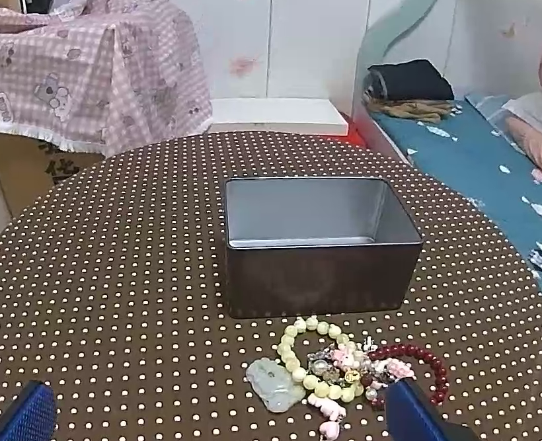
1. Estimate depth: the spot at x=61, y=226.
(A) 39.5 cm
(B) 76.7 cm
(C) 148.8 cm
A
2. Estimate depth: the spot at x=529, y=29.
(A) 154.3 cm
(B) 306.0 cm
A
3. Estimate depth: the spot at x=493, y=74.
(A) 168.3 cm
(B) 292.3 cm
A
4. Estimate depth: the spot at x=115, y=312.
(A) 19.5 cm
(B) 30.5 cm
B
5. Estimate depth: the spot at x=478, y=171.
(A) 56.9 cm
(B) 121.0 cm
B
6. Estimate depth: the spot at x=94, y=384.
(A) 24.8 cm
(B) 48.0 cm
A
